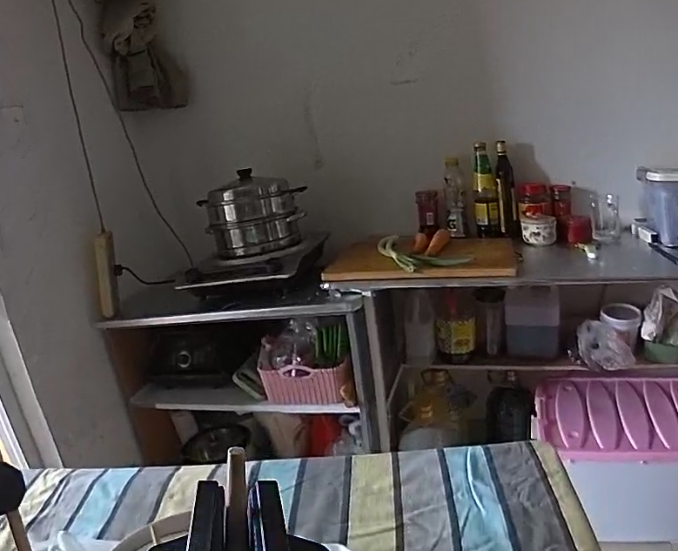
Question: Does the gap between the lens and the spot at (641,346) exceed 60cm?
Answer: yep

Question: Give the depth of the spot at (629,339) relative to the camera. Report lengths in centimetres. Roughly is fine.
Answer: 132

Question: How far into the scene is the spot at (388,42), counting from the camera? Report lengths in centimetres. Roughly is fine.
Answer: 147

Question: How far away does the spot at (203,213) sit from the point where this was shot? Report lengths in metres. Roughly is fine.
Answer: 1.73

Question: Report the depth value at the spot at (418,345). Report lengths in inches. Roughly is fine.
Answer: 59

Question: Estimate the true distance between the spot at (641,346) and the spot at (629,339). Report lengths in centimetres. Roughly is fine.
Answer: 6

